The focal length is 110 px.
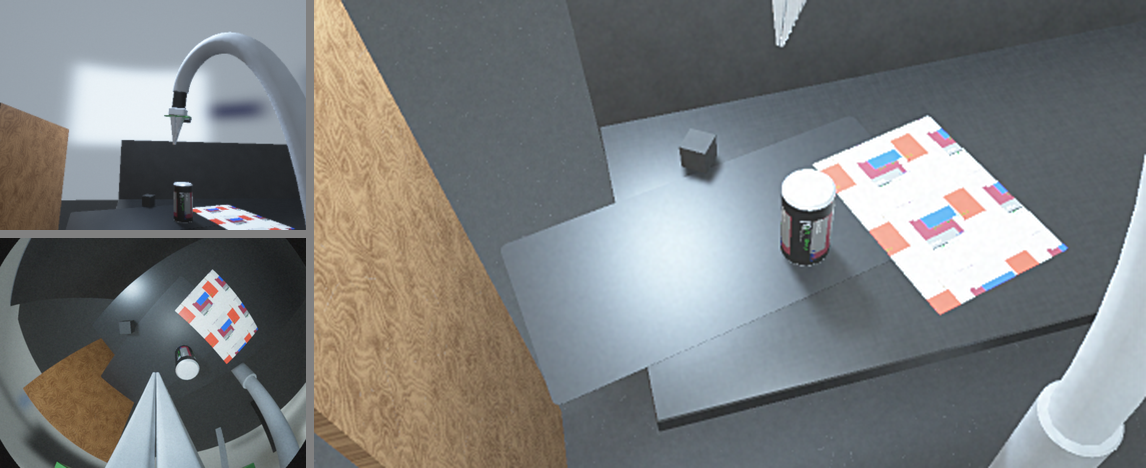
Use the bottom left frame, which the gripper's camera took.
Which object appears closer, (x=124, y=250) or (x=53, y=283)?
(x=53, y=283)

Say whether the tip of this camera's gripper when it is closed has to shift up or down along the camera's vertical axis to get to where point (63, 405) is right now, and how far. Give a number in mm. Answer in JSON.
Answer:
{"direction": "down", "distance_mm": 210}

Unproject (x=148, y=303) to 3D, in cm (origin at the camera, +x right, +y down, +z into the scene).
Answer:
(-1.4, -16.7, 34.3)

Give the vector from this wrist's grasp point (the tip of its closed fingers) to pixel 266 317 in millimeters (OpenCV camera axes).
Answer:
(480, -180, 128)

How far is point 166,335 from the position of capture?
1.232ft

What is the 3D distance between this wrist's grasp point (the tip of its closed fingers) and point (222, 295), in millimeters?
358

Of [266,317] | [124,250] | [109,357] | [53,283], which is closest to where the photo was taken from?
[53,283]

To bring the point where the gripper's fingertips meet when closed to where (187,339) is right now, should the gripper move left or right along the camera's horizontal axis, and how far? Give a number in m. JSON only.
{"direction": "right", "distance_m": 0.117}

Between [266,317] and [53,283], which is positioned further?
[266,317]

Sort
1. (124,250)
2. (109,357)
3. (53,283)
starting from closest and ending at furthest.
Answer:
(53,283)
(124,250)
(109,357)

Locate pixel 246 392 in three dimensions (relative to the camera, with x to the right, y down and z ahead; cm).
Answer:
(177.9, 74.2, 144.3)

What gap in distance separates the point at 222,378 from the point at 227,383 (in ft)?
0.592

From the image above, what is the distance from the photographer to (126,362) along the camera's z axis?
44.8 centimetres

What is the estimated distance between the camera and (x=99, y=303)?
4.214 feet

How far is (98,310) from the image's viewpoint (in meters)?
1.325

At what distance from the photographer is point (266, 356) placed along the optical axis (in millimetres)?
1128

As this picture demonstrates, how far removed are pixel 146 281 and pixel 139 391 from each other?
463 mm

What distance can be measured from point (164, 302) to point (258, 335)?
41.7 centimetres

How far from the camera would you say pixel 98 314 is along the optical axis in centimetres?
134.7

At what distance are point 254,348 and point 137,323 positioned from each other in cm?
50.3

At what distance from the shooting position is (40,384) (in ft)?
0.933

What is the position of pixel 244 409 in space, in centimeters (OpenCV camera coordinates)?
(207.0, 128.8, 162.4)

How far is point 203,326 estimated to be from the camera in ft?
1.117

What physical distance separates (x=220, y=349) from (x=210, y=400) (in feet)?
5.542

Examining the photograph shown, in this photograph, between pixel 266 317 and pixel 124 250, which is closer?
pixel 266 317

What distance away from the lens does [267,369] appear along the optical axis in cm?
119.5

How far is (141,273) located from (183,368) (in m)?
0.747
